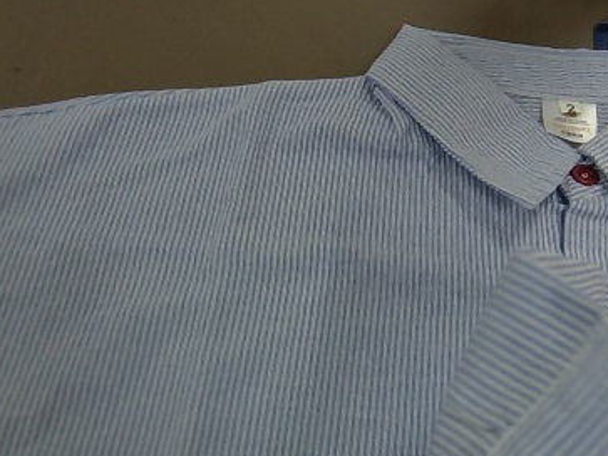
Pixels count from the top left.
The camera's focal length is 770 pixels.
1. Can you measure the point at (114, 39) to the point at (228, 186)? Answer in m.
approximately 0.104m
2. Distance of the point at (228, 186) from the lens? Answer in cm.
approximately 33.1cm
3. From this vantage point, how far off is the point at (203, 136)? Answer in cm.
approximately 34.7cm
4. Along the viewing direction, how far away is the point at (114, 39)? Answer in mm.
approximately 382mm
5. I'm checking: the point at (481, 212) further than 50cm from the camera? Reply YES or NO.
NO
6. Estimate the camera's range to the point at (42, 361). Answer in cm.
approximately 28.6cm
